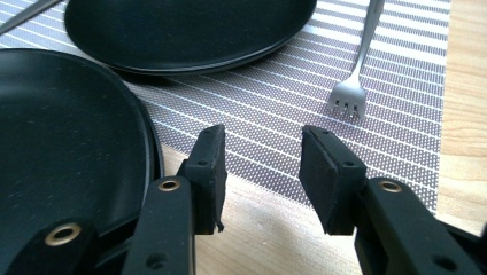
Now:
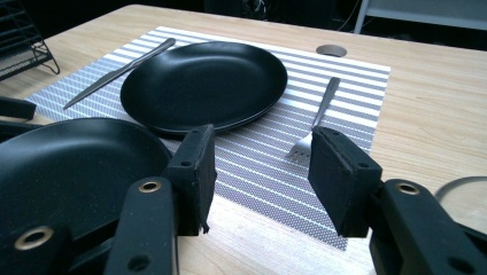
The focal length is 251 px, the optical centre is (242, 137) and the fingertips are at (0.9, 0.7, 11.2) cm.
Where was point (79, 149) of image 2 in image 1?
[1, 101]
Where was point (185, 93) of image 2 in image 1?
[165, 17]
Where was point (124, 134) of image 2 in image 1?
[67, 77]
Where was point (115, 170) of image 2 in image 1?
[55, 134]
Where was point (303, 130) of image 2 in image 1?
[341, 69]
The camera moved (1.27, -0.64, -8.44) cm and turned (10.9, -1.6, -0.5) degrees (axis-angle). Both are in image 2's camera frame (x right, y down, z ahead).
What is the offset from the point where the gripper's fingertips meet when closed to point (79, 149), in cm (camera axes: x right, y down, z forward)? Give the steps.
In image 1: (1, 101)
Lens distortion: small
With the camera's turn undone = (1, 101) rotated by (-10.9, 1.6, 0.5) degrees = (16, 147)
Shift in x = 16 - 79 = -63 px
Pixels from centre = 16 - 242 = -226 px
Depth = (focal length * move right - pixels from centre * move ahead) / shift = (251 * 1.27 - (-226) * (-8.44)) / (-63) = (318.77 - 1907.44) / (-63) = -1588.67 / (-63) = 25.2 cm
Right of the camera: about -16.6 cm
Down from the camera: about 1.2 cm
Offset = (right, down, depth) - fingertips = (-16.6, 1.2, 25.2) - (0.9, 0.7, 11.2) = (-17.5, 0.5, 14.0) cm
Between the fingers? no
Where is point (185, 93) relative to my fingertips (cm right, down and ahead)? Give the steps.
In image 1: (165, 17)
Lens distortion: small
With the camera's turn undone = (165, 17) rotated by (-10.9, 1.6, 0.5) degrees = (178, 71)
Shift in y = 71 - 93 = -22 px
Pixels from centre = 71 - 137 = -66 px
Depth = (focal length * move down - pixels from centre * move ahead) / shift = (251 * (-0.64) - (-66) * (-8.44)) / (-22) = (-160.64 - 557.04) / (-22) = -717.68 / (-22) = 32.6 cm
Right of the camera = (x - centre x) * depth / focal length = (185 - 242) * 32.6 / 251 = -7.4 cm
Down from the camera = (y - centre y) * depth / focal length = (93 - 137) * 32.6 / 251 = -5.7 cm
Offset = (right, down, depth) - fingertips = (-7.4, -5.7, 32.6) - (0.9, 0.7, 11.2) = (-8.3, -6.4, 21.4) cm
Between the fingers? no
